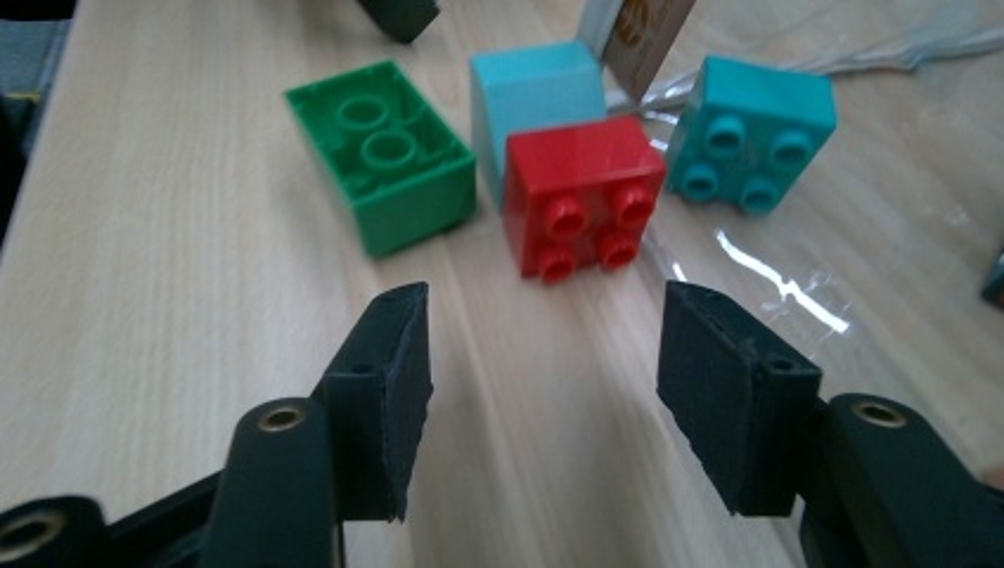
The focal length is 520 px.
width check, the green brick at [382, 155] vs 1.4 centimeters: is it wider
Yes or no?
Yes
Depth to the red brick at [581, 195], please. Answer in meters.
0.109 meters
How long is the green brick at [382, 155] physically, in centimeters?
4.9 centimeters
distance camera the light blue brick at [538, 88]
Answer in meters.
0.126 meters
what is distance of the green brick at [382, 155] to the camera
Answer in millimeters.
128 millimeters
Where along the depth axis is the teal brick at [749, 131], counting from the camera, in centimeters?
12.4 centimeters
